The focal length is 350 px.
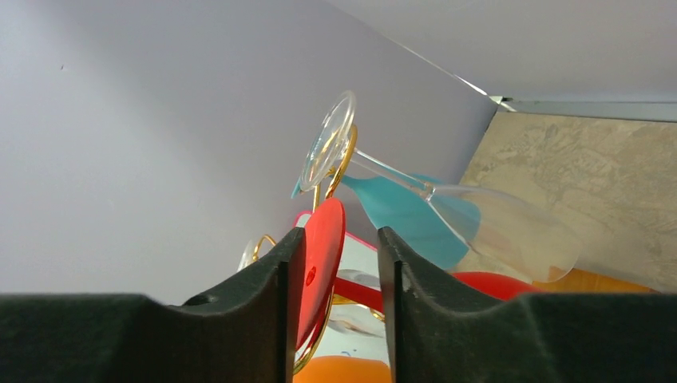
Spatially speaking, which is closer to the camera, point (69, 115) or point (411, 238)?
point (411, 238)

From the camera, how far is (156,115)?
0.58 m

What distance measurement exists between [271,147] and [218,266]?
9.86 inches

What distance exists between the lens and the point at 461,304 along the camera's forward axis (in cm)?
7.0

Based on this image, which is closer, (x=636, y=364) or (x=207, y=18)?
(x=636, y=364)

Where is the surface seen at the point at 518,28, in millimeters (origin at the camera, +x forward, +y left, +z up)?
(381, -192, 187)

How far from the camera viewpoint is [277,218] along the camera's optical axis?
0.66 meters

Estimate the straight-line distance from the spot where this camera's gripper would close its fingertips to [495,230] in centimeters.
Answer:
16.1

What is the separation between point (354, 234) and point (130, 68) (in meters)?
0.46

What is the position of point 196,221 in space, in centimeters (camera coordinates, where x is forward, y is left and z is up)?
(63.3, 27.1, -4.4)

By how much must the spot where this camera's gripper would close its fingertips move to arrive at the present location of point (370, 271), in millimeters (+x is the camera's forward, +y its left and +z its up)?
(437, -44, -111)

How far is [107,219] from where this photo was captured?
0.60m

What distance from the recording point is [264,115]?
609mm

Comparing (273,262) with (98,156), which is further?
(98,156)

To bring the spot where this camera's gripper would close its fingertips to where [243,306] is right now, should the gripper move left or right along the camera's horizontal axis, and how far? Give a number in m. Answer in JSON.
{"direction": "left", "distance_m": 0.018}

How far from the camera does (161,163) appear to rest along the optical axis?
23.51 inches

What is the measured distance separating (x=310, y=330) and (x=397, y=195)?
216 millimetres

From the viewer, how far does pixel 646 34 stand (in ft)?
0.97

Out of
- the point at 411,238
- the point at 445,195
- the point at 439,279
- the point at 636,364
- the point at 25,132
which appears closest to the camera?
the point at 636,364

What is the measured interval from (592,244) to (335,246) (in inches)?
15.12

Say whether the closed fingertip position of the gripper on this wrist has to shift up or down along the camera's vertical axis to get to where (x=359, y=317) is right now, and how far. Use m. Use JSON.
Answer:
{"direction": "down", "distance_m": 0.118}

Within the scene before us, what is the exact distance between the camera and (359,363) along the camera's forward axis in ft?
1.08

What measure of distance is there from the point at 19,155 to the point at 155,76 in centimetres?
25.1

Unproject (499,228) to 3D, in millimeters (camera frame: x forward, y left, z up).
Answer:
(263, -117, -24)

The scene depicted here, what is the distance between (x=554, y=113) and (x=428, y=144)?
0.737 ft

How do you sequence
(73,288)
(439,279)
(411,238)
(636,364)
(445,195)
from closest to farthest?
1. (636,364)
2. (439,279)
3. (445,195)
4. (411,238)
5. (73,288)

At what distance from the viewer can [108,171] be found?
58.5 cm
